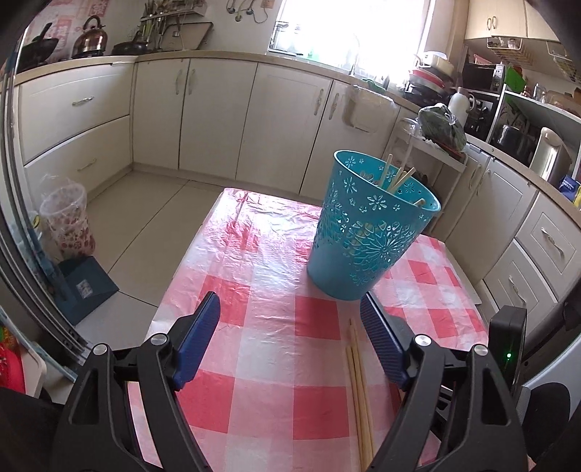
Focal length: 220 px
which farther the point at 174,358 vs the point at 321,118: point at 321,118
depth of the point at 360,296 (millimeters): 281
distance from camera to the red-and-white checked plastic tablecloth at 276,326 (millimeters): 225
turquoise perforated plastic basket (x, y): 366,232
